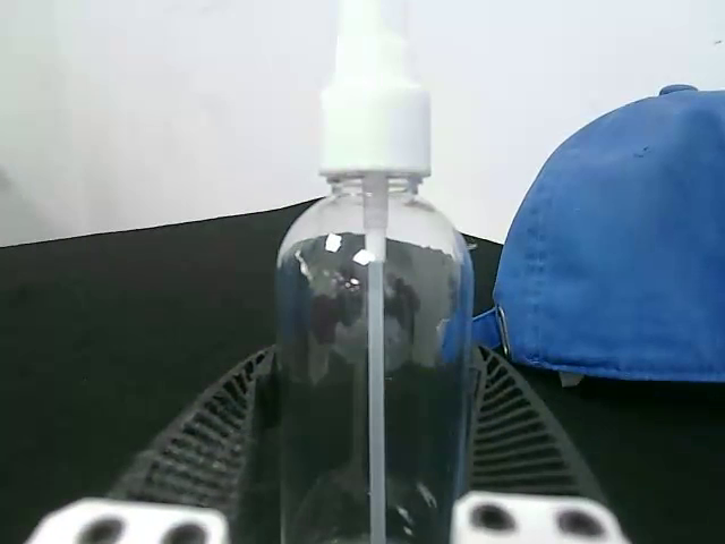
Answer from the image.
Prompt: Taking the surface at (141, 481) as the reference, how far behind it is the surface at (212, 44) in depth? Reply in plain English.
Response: The depth of the surface at (212, 44) exceeds that of the surface at (141, 481) by 23.3 in.

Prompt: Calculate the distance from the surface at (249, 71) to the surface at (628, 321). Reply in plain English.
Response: distance from the surface at (249, 71) to the surface at (628, 321) is roughly 22.7 in

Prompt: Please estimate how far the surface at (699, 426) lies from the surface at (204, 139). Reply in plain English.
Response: The 3D distance between the surface at (699, 426) and the surface at (204, 139) comes to 27.4 in.

